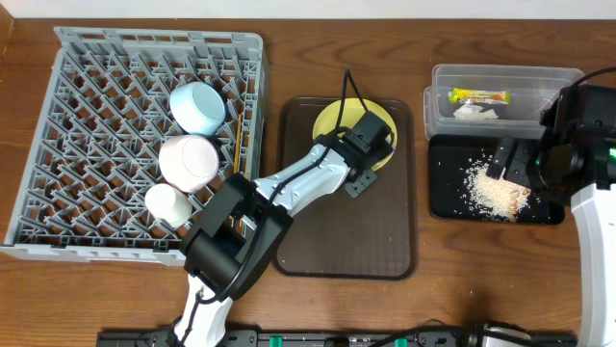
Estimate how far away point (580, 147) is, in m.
0.475
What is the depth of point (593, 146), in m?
0.462
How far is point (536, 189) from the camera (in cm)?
63.7
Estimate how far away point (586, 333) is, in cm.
42.6
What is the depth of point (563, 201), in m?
0.632
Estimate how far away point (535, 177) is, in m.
0.609
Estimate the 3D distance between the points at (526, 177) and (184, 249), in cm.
48.7
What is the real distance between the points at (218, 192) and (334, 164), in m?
0.186
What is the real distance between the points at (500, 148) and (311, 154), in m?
0.292
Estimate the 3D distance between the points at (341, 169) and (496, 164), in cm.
24.3
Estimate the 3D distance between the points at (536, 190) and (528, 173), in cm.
3.0
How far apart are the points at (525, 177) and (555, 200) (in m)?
0.055
